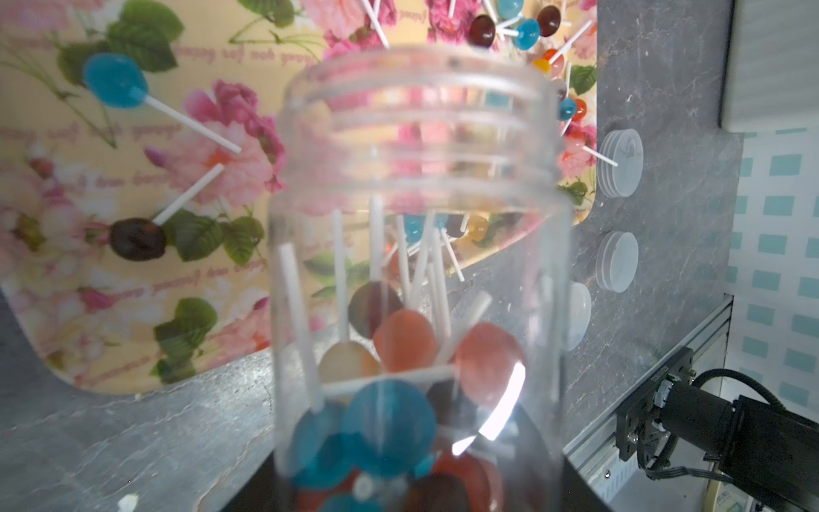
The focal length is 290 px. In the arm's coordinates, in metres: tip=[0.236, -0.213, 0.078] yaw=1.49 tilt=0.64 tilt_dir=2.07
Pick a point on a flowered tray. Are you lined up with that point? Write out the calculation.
Flowered tray: at (95, 166)
Where the gripper would land if lowered straight down: (351, 341)
Error right in the picture ≈ -0.082 m
Error up in the picture ≈ 0.075 m
Picture right, in the arm's axes = (cos(yaw), sin(yaw)) = (cos(1.49), sin(1.49)) = (0.081, 0.997)
Picture up, in the arm's axes = (-sin(yaw), cos(yaw)) = (-0.997, 0.081)
Move = error right * picture right + error up * picture up = -0.082 * (0.081, 0.997) + 0.075 * (-0.997, 0.081) = (-0.081, -0.076) m
Target = tip + move = (0.236, -0.213) + (-0.081, -0.076) = (0.155, -0.289) m
Length of the move = sqrt((-0.081)^2 + (-0.076)^2) = 0.111 m
Lined up (within 0.02 m)? 0.111 >= 0.02, so no
